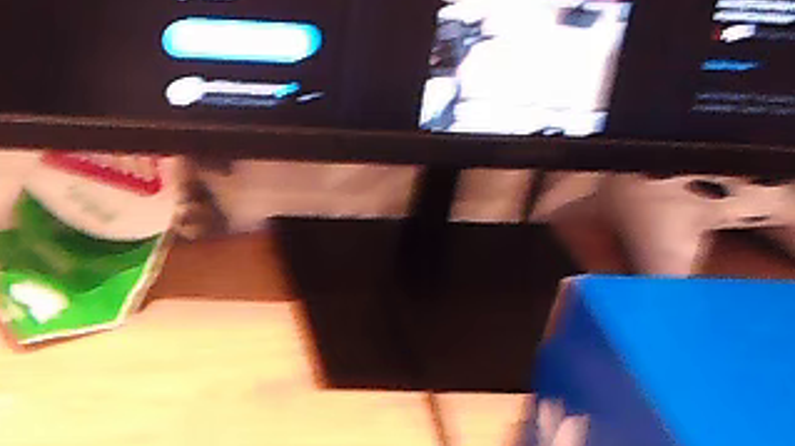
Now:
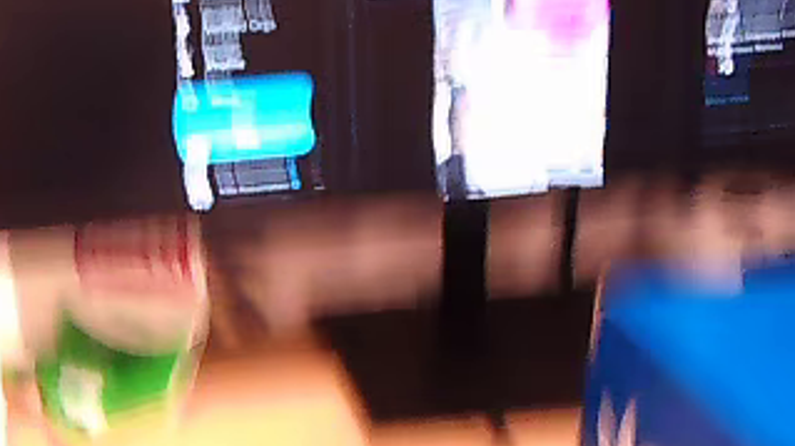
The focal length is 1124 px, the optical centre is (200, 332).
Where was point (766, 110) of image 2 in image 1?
[762, 84]
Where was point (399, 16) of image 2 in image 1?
out of view
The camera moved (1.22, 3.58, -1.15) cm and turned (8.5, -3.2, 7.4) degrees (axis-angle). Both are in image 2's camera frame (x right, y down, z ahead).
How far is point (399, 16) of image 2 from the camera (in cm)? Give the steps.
In image 1: out of view, so can't triangulate
Estimated depth: about 52.5 cm
